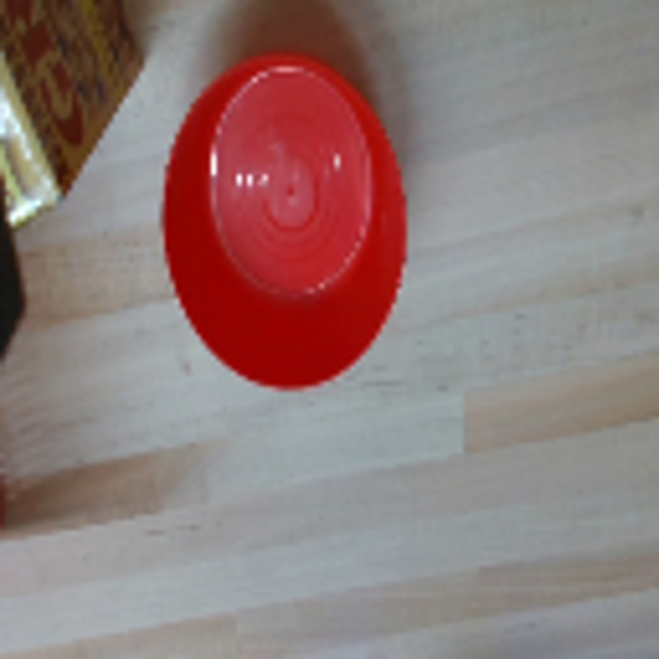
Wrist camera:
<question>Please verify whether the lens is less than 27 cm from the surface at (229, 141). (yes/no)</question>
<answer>no</answer>
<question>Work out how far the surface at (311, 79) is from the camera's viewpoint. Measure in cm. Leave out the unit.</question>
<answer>32.7</answer>
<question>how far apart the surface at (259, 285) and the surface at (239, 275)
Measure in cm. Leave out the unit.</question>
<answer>1.2</answer>
